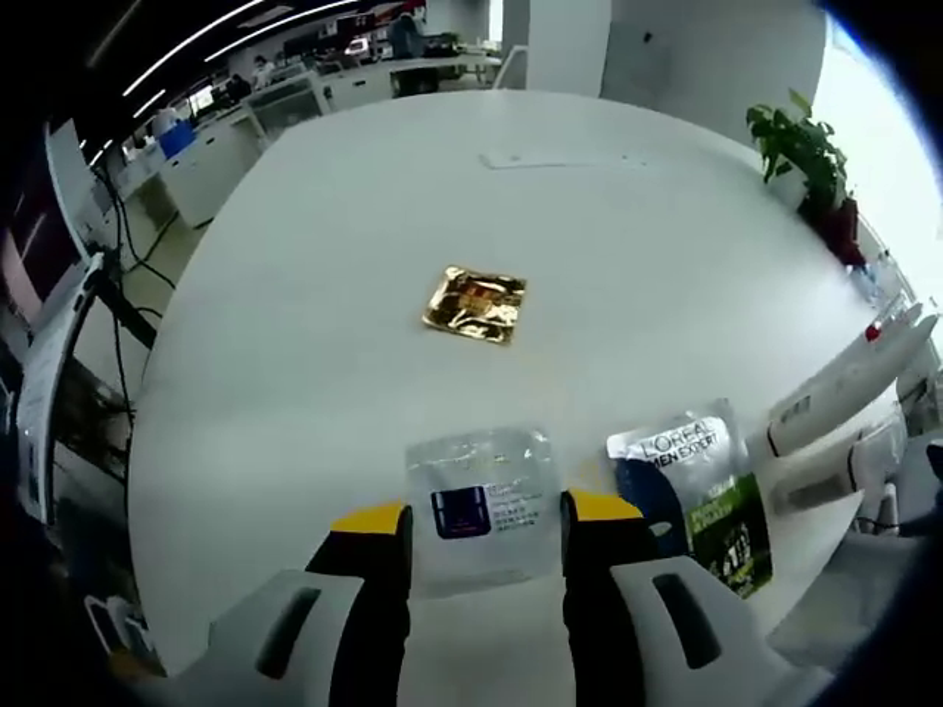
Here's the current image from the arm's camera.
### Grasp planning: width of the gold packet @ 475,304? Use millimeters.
Approximately 65 mm.

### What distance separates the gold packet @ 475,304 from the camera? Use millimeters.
I'd estimate 227 mm.

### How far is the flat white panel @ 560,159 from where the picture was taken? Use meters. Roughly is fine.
About 0.37 m from the camera.

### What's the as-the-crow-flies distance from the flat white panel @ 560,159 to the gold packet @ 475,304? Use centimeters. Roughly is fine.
About 30 cm.

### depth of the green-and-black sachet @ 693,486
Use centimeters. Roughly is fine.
Roughly 15 cm from the viewpoint.

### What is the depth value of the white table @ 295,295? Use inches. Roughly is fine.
That's 9 in.

